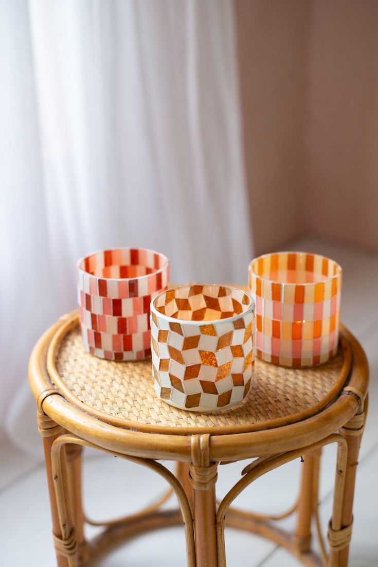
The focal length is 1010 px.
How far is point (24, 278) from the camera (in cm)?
141.3
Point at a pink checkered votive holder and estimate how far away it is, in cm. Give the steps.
Location: (295, 307)
Edge pixels: (290, 251), (300, 366)
Size in pixels = sqrt((300 - 290)**2 + (366 - 251)**2) = 115 px
Real size ~ 12.0 cm
Distance = focal length * real size / size in pixels = 1010 * 12.0 / 115 = 105.4 cm
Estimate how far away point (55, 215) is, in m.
1.46
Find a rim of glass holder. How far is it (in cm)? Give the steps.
Location: (203, 321)
Edge pixels: (150, 307), (254, 304)
Size in pixels = sqrt((254 - 150)**2 + (307 - 304)**2) = 104 px
Real size ~ 9.8 cm
Distance = focal length * real size / size in pixels = 1010 * 9.8 / 104 = 95.2 cm
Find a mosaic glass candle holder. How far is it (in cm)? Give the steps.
Location: (203, 346)
Edge pixels: (201, 411), (203, 285)
Size in pixels = sqrt((203 - 201)**2 + (411 - 285)**2) = 126 px
Real size ~ 12.1 cm
Distance = focal length * real size / size in pixels = 1010 * 12.1 / 126 = 97.0 cm
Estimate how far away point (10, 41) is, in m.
1.29
